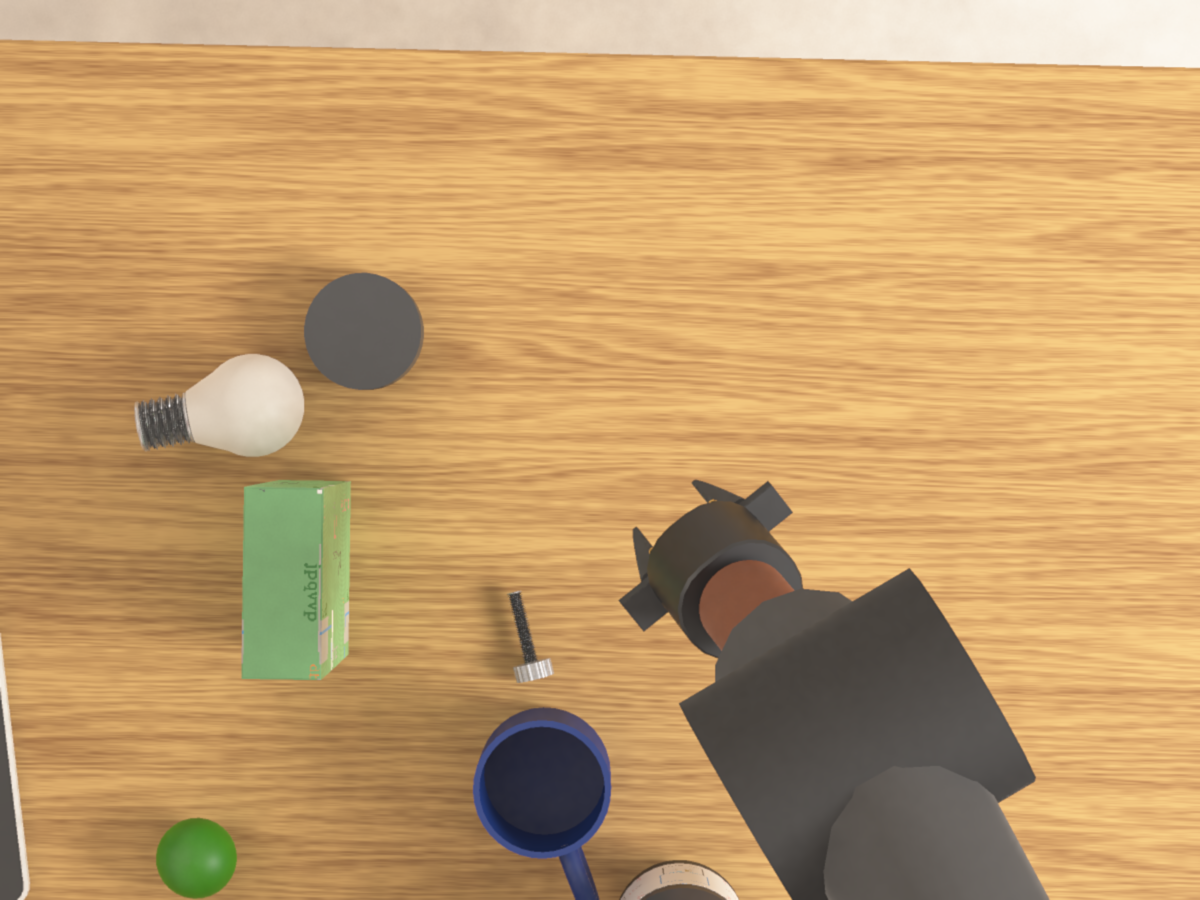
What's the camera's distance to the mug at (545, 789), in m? ~1.73 meters.
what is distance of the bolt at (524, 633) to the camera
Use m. ~1.72 meters.
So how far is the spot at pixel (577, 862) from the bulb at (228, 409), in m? ~0.28 meters.
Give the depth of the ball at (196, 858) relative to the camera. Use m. ~1.70 meters.
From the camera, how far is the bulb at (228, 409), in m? ~1.69 meters.
